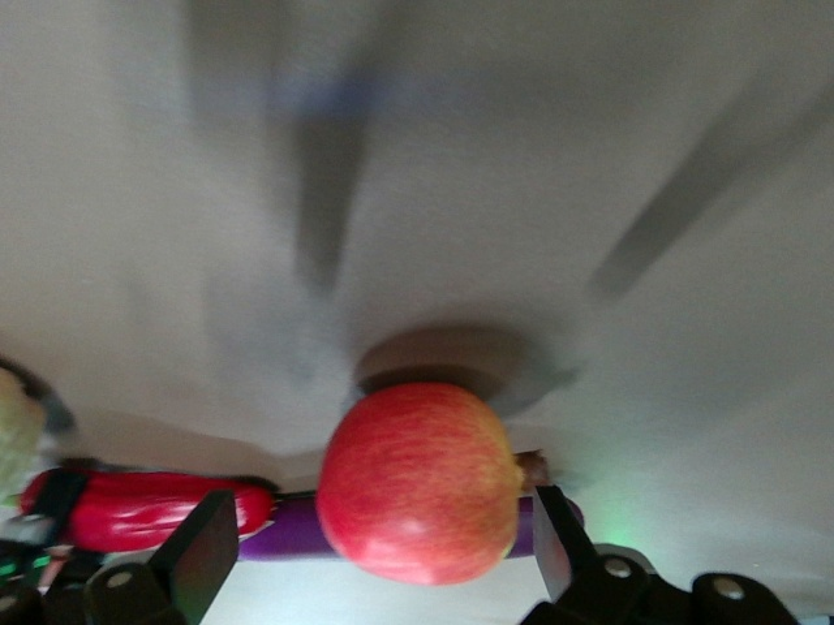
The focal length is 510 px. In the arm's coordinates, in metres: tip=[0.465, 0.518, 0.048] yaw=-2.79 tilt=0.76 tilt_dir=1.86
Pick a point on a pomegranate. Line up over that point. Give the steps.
Pomegranate: pixel (420, 482)
Going straight down, the gripper lands at: (388, 482)
Offset right in the image ≈ 0.011 m
Offset up in the image ≈ 0.003 m
Image right, in the arm's axes = (cos(yaw), sin(yaw)) = (cos(-2.79), sin(-2.79)) = (-0.939, -0.344)
Image up, in the arm's axes = (-sin(yaw), cos(yaw)) = (0.344, -0.939)
Move = offset right × image right + offset up × image up = 0.011 × (-0.939, -0.344) + 0.003 × (0.344, -0.939) = (-0.009, -0.007) m
New position = tip + move = (0.465, 0.518) + (-0.009, -0.007) = (0.456, 0.511) m
Length of the move = √((-0.009)² + (-0.007)²) = 0.011 m
Lined up before moving (within 0.02 m)? 0.011 < 0.02, so yes
